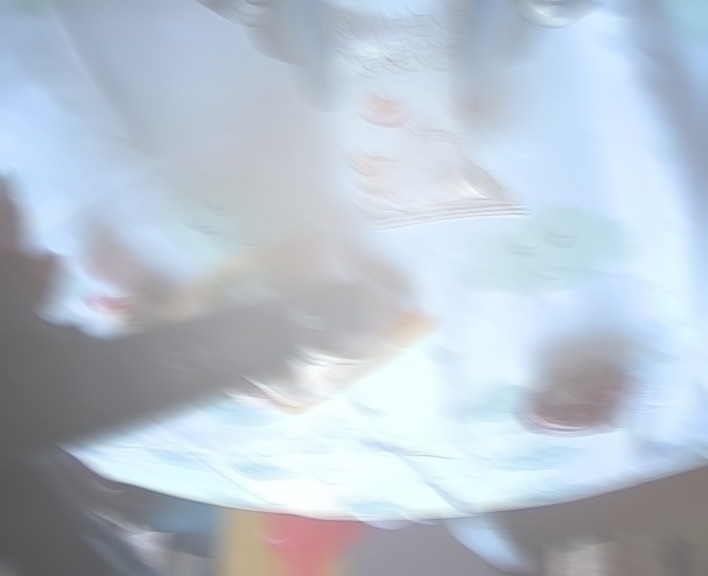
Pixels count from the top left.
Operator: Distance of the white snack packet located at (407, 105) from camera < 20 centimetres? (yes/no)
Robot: Yes
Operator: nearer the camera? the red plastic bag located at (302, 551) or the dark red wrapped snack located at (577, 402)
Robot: The dark red wrapped snack is closer.
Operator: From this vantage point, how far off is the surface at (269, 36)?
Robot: Estimated at 8.0 centimetres.
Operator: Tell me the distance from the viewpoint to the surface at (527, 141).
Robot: About 12.8 centimetres.
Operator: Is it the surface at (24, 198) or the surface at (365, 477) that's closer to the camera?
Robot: The surface at (24, 198) is closest.
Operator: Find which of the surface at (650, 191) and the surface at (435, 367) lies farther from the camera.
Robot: Probably the surface at (435, 367).
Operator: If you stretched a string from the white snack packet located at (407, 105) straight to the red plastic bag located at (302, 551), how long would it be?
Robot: They're about 76.8 centimetres apart.
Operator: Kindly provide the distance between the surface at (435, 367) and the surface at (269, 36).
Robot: Somewhere around 18.6 centimetres.
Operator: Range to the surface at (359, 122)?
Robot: 10.9 centimetres or so.
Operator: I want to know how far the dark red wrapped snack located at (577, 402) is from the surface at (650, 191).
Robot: Approximately 12.8 centimetres.
